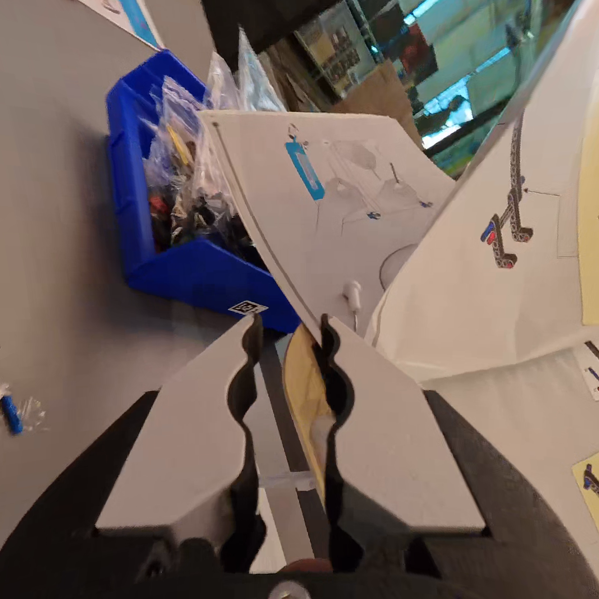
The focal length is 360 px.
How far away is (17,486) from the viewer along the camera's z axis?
0.635ft

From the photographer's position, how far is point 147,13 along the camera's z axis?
2.117ft

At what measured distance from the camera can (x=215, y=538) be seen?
2.54 inches

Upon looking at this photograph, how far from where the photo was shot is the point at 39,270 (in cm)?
27.2

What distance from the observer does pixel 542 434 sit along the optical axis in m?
0.204

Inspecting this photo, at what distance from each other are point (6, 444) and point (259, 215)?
20.9cm

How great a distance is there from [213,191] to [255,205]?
4.68 inches

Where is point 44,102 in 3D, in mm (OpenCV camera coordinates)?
(-233, -173, 357)

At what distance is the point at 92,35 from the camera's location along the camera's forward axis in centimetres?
48.3

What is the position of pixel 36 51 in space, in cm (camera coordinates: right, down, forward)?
(-25.2, -22.9, 38.3)

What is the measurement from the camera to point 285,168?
291mm

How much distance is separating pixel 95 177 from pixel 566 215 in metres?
0.376

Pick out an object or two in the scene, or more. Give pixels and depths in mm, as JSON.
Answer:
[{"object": "grey table", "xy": [0, 154], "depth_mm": 293}, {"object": "booklet", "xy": [328, 200], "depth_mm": 273}, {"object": "blue bin", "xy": [197, 277], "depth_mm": 329}]

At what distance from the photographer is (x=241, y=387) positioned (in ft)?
0.313

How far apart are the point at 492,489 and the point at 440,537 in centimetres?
1.6
